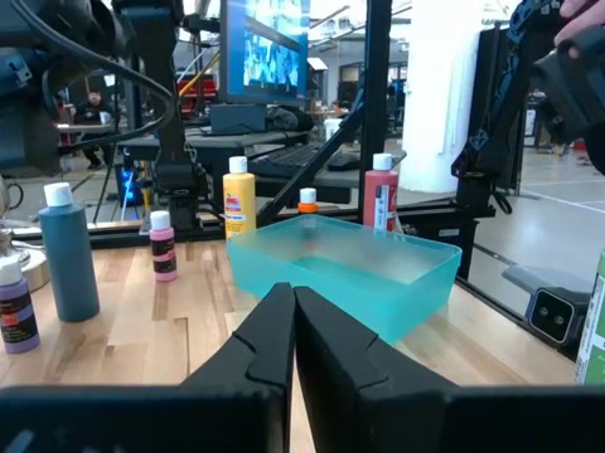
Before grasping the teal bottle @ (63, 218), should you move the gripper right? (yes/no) No
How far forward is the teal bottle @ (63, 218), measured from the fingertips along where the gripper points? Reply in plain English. Approximately 33.7 centimeters.
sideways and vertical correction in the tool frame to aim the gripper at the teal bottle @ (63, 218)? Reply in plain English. It's 22.7 centimeters left and 8.8 centimeters down.
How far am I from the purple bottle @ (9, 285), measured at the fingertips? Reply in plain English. About 40.9 centimeters from the purple bottle @ (9, 285).
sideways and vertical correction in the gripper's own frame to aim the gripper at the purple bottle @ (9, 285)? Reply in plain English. You'd move 26.6 centimeters left and 14.1 centimeters down.
